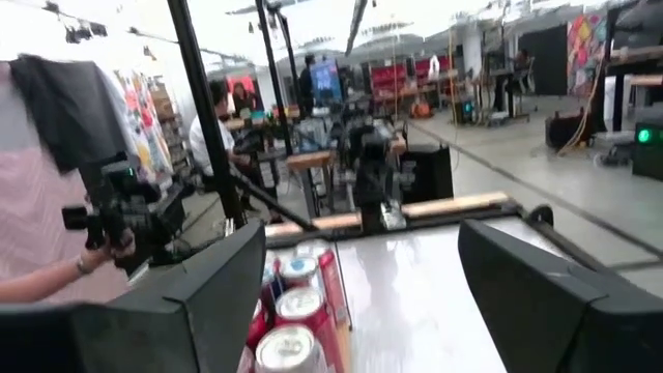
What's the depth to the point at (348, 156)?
700mm from the camera.

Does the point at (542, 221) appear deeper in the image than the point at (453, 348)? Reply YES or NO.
YES

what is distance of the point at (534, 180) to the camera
Roughly 3567mm.

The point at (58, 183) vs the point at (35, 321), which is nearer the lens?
That would be the point at (35, 321).

